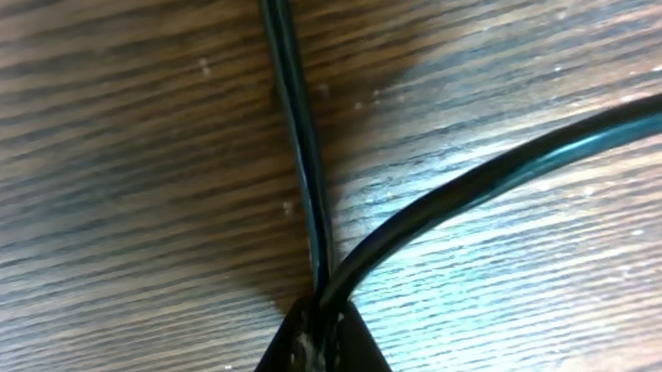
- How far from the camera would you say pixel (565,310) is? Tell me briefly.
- Around 100 mm.
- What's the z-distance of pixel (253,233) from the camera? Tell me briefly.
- Depth: 84 mm.
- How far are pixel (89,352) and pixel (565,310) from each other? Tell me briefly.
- 117 mm
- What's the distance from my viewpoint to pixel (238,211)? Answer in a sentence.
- The camera is 81 mm from pixel (238,211).
